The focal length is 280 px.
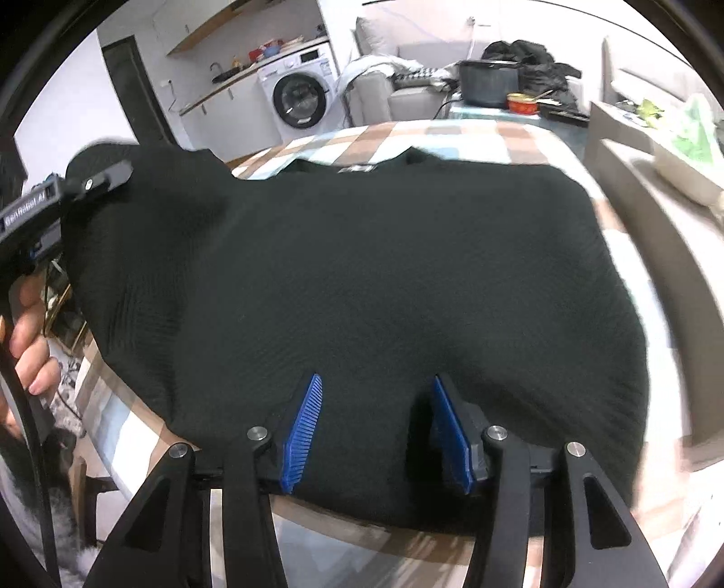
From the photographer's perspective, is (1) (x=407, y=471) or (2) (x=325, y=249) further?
(2) (x=325, y=249)

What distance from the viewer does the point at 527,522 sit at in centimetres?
4.0

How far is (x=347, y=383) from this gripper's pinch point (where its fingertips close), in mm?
14

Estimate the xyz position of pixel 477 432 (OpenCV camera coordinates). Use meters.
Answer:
(0.032, 0.038, 0.075)

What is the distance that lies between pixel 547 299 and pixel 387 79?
1947mm

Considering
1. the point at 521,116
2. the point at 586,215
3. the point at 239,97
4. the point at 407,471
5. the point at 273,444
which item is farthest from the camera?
the point at 239,97

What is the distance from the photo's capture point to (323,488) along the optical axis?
0.105m

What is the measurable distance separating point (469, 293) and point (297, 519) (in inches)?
6.10

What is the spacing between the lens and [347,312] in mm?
158

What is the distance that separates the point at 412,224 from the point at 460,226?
0.117ft

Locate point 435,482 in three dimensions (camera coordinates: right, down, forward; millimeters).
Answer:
(27, 72, 98)

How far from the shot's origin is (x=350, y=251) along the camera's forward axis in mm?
188

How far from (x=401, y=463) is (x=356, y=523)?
0.135 feet

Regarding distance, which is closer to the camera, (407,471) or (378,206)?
(407,471)

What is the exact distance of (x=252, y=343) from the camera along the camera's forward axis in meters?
0.155

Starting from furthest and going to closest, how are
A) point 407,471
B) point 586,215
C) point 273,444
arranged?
point 586,215 > point 407,471 > point 273,444

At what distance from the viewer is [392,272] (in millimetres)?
169

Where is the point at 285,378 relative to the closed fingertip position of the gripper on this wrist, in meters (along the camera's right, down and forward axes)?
(-0.047, 0.000, 0.010)

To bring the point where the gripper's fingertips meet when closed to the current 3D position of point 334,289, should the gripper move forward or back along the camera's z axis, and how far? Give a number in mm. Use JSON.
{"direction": "forward", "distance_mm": 40}

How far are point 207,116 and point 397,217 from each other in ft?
10.861

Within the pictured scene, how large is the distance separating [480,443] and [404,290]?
0.103 metres

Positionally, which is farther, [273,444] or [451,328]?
[451,328]

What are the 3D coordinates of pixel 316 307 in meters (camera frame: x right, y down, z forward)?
(-0.034, -0.002, 0.164)

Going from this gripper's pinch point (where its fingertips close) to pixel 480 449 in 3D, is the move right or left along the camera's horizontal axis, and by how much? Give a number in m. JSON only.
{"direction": "right", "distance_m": 0.030}

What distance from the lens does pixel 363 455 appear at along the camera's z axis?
0.111 meters

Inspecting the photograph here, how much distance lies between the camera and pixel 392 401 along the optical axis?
124 millimetres

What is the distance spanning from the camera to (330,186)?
0.252 meters
